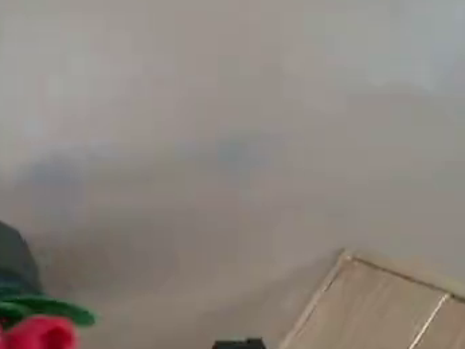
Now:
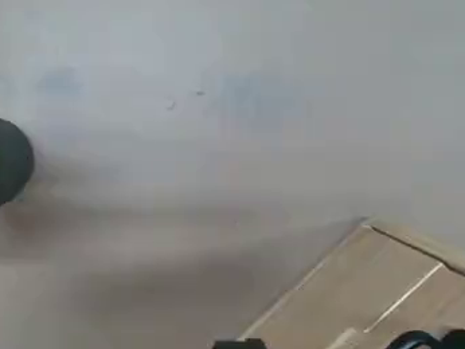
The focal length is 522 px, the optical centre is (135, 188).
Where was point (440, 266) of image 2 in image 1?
[446, 297]
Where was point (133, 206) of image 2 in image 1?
[140, 280]
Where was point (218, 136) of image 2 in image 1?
[211, 198]
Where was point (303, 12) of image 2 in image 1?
[270, 71]
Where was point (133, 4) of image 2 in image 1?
[114, 81]
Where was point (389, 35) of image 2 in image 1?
[344, 83]
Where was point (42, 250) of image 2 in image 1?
hidden
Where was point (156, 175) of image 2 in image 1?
[158, 246]
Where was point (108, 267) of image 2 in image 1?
[123, 346]
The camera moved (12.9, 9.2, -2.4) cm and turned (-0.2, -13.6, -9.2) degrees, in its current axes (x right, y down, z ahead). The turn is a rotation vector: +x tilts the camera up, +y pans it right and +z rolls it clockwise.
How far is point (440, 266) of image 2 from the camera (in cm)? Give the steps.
Same point in image 1: (446, 297)
Lens distortion: small
With the camera's turn undone = (446, 297) rotated by (0.2, 13.6, 9.2) degrees = (617, 385)
Shift in x = 617 - 440 = 177 px
Pixels from centre = 617 - 135 = 482 px
Depth = (focal length * move right - pixels from centre * move ahead) / shift = (522 * 12.9 - 482 * (-2.4)) / 177 = (6733.8 - (-1156.8)) / 177 = 7890.6 / 177 = 44.6 cm
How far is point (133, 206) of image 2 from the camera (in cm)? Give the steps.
Same point in image 1: (140, 280)
Lens distortion: small
With the camera's turn undone = (140, 280) rotated by (0.2, 13.6, 9.2) degrees = (251, 290)
Shift in x = 251 - 133 = 118 px
Pixels from centre = 251 - 135 = 116 px
Depth = (focal length * move right - pixels from centre * move ahead) / shift = (522 * 12.9 - 116 * (-2.4)) / 118 = (6733.8 - (-278.4)) / 118 = 7012.2 / 118 = 59.4 cm
